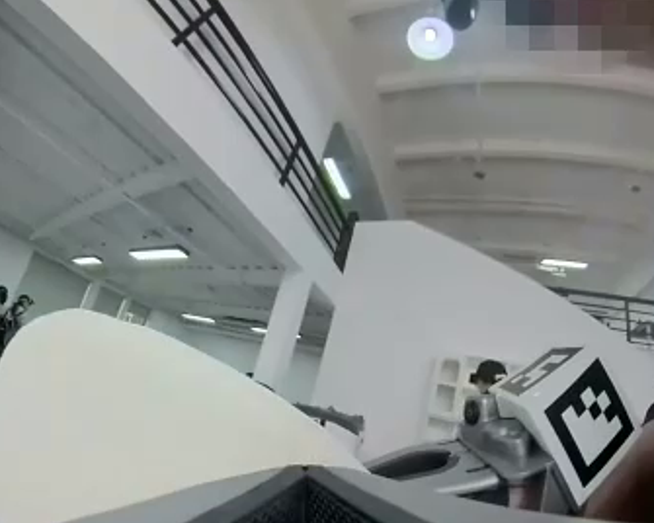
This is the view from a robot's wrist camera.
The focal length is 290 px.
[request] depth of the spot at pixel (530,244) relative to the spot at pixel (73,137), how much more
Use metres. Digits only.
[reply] 4.50
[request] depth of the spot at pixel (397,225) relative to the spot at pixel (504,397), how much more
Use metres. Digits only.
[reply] 3.78
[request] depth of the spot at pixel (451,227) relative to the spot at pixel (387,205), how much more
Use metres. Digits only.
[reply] 1.31
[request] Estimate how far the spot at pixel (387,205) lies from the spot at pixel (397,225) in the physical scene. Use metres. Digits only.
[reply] 1.74
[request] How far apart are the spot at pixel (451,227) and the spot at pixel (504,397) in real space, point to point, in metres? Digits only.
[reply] 7.36
